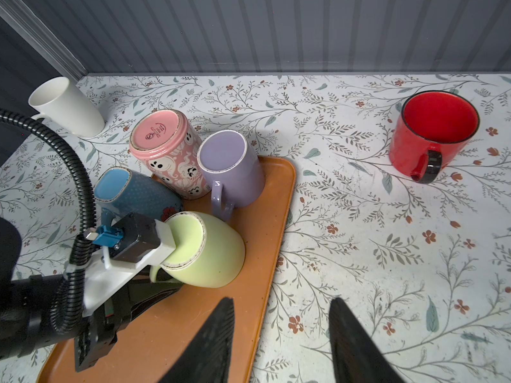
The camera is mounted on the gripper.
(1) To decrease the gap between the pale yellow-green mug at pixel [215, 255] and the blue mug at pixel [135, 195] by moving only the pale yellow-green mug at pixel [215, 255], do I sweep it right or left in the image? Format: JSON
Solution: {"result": "left"}
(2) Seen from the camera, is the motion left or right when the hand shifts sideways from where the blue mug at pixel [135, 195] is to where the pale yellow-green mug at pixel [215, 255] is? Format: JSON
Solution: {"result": "right"}
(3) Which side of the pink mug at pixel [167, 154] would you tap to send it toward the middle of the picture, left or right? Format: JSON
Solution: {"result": "left"}
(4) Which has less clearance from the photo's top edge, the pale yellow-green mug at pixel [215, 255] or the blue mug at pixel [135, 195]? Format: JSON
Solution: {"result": "the blue mug"}
